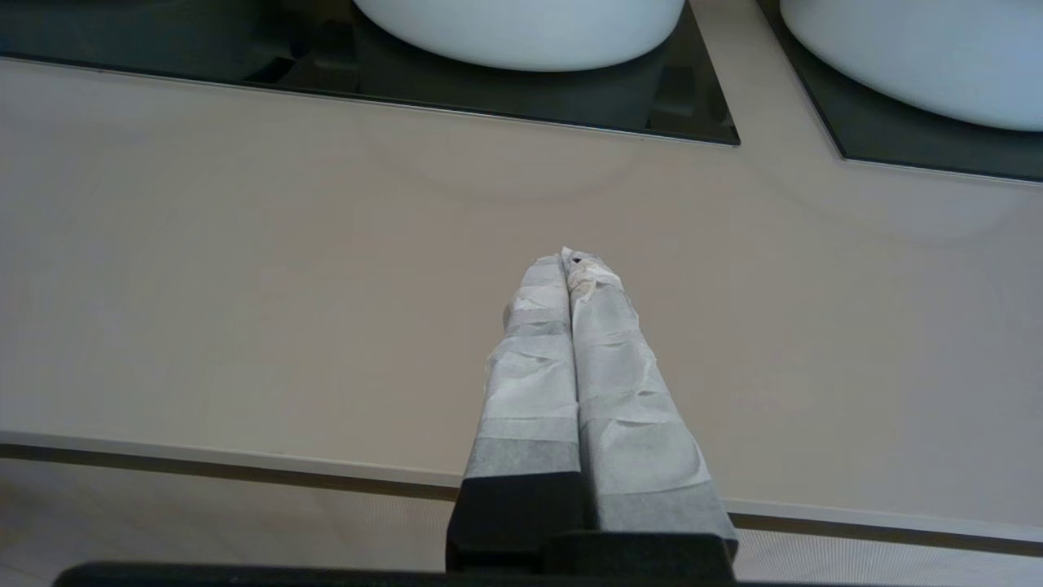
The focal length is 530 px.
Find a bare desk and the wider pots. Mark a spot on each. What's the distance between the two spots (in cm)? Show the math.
Bare desk: at (245, 284), depth ≈ 29.5 cm
Wider pots: at (521, 28), depth ≈ 41.1 cm
Offset across the image ≈ 25.6 cm
Depth offset = 41.1 − 29.5 = 11.6 cm
Distance = √(offset across the image² + depth offset²) = √(25.6² + 11.6²) = 28.1 cm
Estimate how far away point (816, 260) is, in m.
0.34
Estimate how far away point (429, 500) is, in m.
0.24
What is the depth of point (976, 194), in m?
0.40
